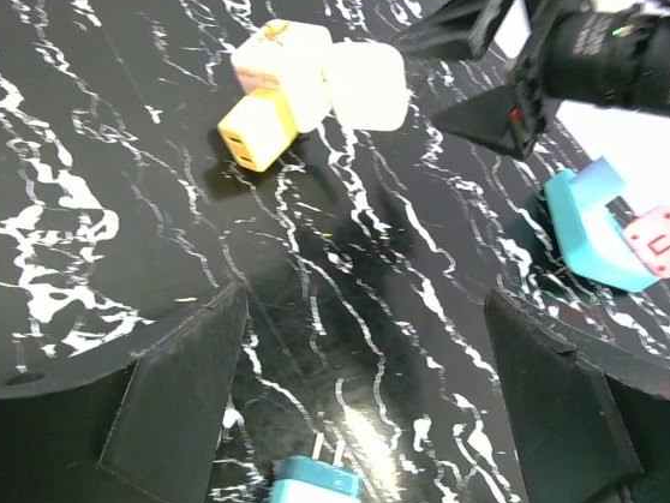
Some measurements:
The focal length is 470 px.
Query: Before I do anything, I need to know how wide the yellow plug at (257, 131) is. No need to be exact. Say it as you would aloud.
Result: Five centimetres.
